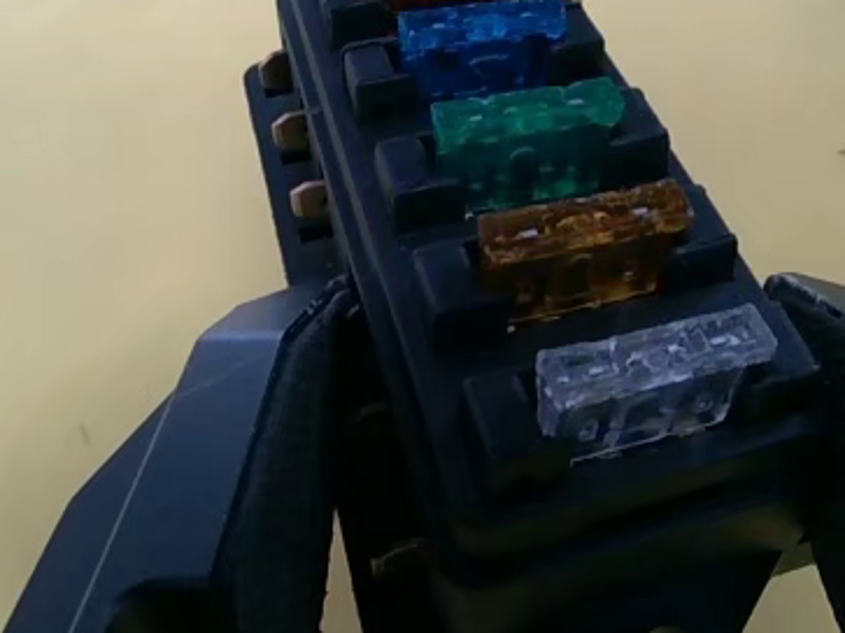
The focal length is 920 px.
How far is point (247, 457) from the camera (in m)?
0.064
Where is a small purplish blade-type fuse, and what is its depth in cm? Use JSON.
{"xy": [636, 387], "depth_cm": 7.3}
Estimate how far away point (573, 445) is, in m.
0.074
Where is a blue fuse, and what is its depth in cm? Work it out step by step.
Location: (480, 47)
Endpoints: (401, 58), (560, 38)
Span in the image = sqrt((560 - 401)^2 + (58 - 38)^2) = 160 px
Actual span ≈ 1.8 cm
Depth = focal length * actual span / span in the image = 920 * 1.8 / 160 = 10.3 cm
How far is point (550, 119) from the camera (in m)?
0.094
